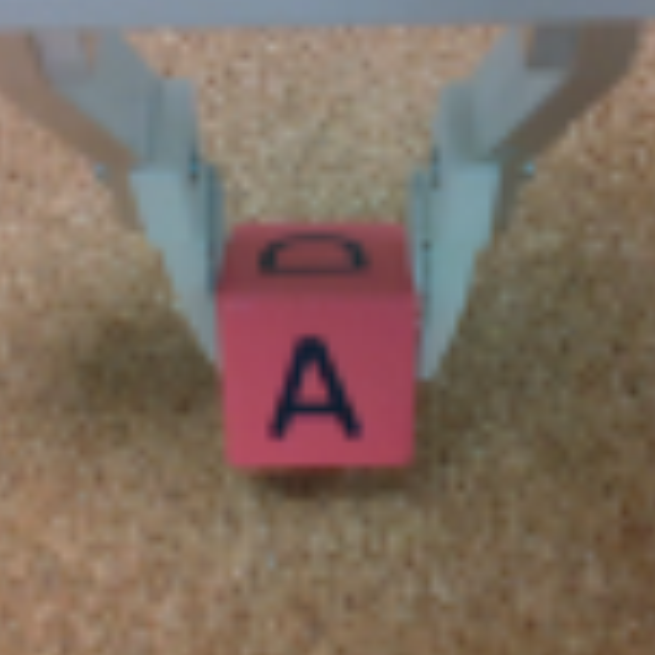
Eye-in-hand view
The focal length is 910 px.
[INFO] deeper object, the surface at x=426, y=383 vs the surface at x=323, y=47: The surface at x=323, y=47
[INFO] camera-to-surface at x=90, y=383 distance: 20.2 cm
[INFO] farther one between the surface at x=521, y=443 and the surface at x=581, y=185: The surface at x=581, y=185
